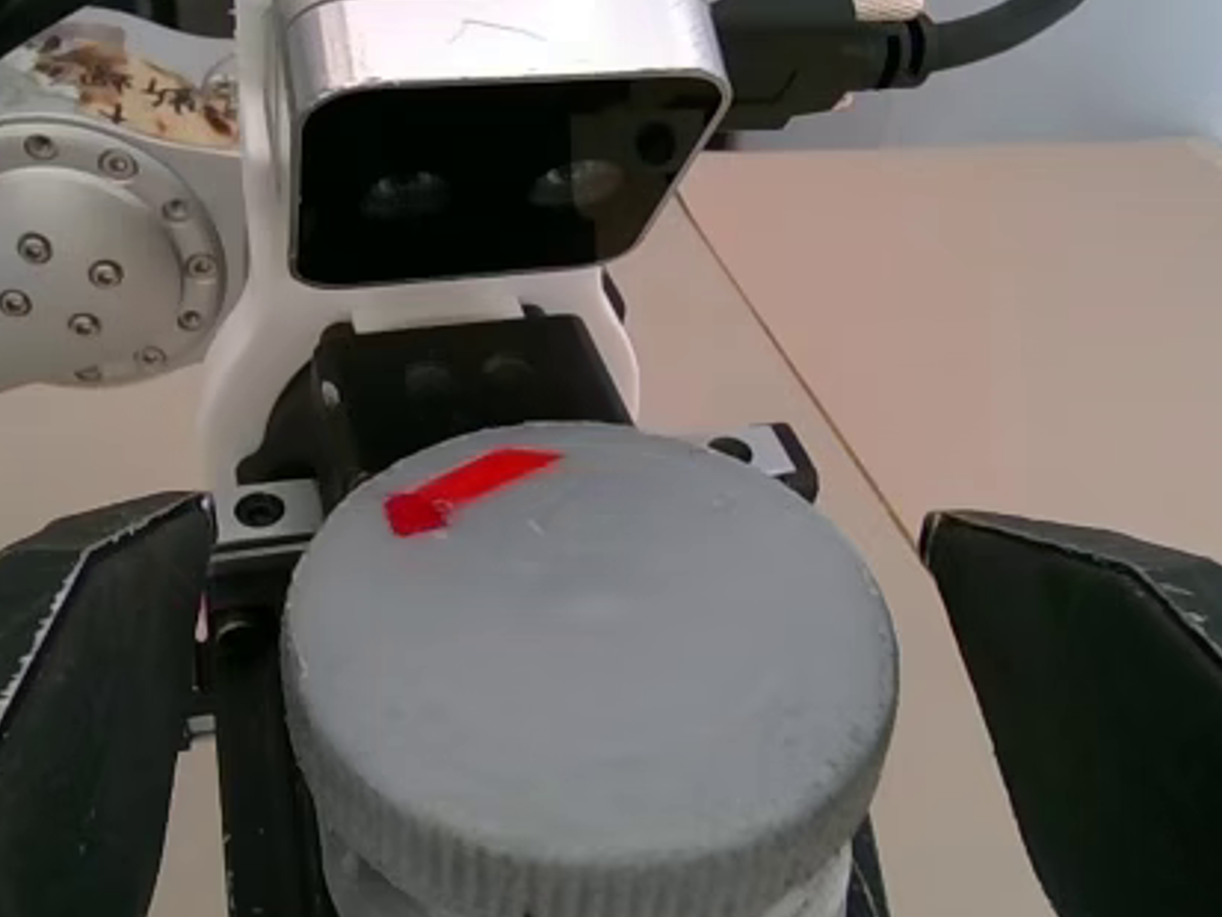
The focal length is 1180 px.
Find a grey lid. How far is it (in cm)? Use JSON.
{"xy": [596, 708], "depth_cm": 8.3}
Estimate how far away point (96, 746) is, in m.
0.073
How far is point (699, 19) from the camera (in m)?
0.107
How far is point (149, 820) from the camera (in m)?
0.081
